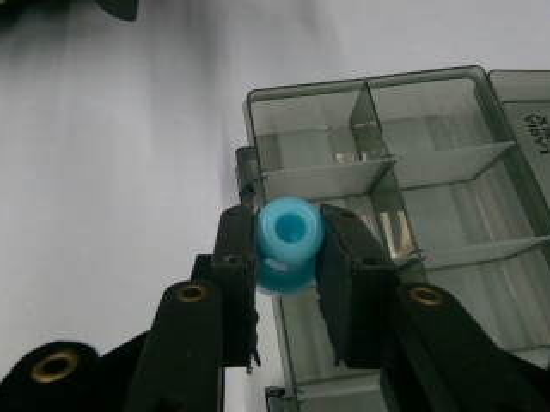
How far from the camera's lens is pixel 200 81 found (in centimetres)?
24.7

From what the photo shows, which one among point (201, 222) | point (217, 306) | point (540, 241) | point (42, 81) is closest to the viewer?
point (217, 306)

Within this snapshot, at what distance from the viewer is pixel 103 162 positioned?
8.72 inches

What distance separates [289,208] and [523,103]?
0.702 feet

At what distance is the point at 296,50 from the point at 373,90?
79mm

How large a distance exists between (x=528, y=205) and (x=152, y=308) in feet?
0.64

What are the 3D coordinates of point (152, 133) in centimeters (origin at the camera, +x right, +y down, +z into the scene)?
(-7.8, -4.6, 23.1)

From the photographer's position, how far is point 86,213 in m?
0.21

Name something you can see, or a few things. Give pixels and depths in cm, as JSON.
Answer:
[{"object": "little blue spool", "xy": [286, 244], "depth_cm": 8.3}]

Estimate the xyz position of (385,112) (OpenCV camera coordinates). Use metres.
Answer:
(0.067, -0.057, 0.232)

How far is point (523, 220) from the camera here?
193mm

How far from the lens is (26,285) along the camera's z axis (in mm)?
192

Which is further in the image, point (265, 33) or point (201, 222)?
point (265, 33)

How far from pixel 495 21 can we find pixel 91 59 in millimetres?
289

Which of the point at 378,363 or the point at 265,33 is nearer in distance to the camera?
the point at 378,363

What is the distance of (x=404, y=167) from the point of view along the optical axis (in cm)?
19.7

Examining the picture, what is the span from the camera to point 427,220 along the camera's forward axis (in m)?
0.22

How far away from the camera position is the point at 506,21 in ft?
0.92
